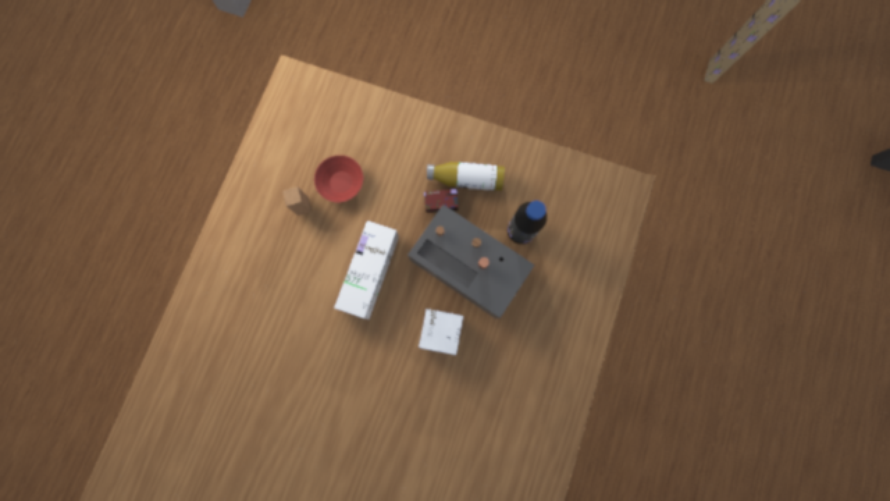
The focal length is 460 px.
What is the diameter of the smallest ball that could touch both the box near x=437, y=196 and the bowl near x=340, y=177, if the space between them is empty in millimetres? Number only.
122

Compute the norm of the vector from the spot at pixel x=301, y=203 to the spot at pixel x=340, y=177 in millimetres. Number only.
108

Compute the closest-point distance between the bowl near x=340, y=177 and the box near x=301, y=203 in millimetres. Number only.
24

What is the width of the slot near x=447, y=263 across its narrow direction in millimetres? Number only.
33

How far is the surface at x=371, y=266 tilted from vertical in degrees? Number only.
90

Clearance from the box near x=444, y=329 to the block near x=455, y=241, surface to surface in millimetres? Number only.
34

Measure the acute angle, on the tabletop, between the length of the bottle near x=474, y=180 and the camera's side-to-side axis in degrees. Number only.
5

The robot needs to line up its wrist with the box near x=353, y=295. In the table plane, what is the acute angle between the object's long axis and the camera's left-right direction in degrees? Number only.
71

